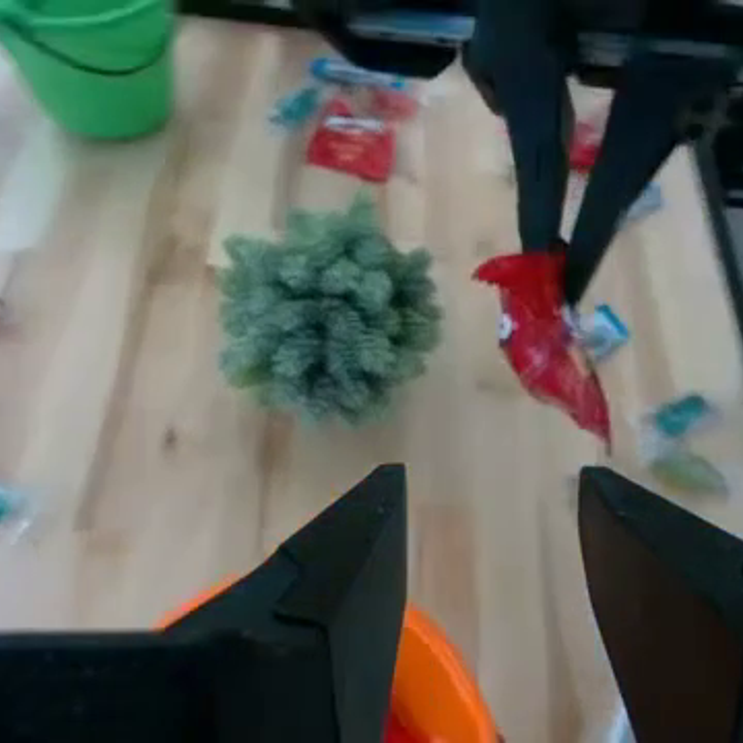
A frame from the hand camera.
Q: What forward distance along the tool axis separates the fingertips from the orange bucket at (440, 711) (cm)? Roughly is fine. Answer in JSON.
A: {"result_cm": 14}
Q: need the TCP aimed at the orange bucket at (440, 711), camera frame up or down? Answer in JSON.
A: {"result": "down"}
